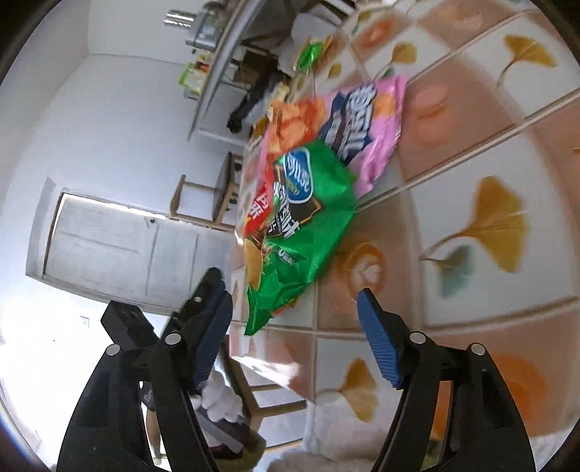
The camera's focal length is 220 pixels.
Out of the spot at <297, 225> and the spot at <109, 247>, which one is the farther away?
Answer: The spot at <109, 247>
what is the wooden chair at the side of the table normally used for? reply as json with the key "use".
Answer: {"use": "sitting on"}
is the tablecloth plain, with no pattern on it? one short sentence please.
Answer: no, it has a pattern of squares and leaves.
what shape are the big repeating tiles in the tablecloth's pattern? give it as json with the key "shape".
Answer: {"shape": "square"}
